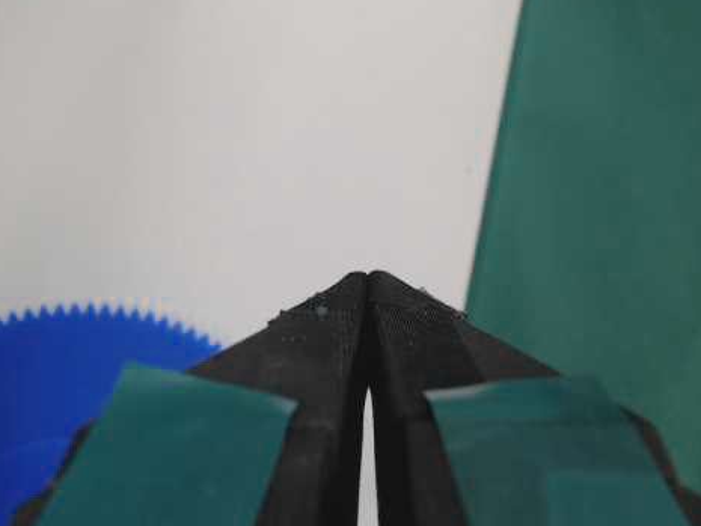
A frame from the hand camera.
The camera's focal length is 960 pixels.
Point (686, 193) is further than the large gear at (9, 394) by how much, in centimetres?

Something like 5.4 centimeters.

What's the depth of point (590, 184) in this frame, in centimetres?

That's 32.3 centimeters.

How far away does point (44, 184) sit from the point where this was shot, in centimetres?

30.3 centimeters or so.

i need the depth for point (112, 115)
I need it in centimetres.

Roughly 31.7 centimeters.

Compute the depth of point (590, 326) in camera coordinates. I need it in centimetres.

Close to 30.5 centimeters.

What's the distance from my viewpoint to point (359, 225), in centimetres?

About 31.2 centimeters from the camera.

